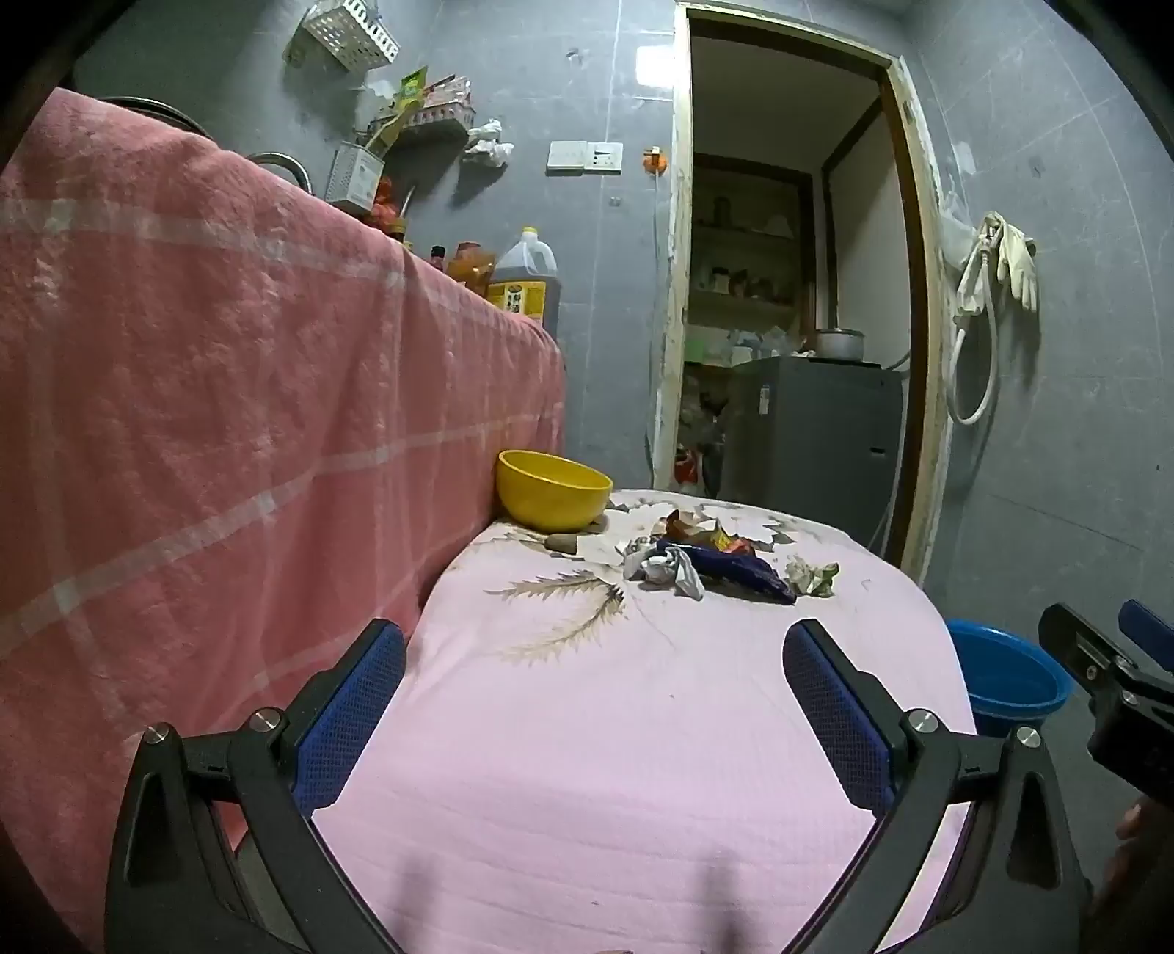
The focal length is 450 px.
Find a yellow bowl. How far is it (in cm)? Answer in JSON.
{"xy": [555, 489], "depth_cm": 46.3}
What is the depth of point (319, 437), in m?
0.192
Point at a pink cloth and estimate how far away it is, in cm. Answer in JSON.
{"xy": [221, 402], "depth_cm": 12.1}
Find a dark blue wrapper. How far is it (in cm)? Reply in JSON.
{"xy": [739, 572], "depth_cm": 34.3}
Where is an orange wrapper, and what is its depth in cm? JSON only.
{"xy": [706, 538], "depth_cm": 37.8}
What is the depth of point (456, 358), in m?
0.343
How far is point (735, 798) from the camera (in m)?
0.150
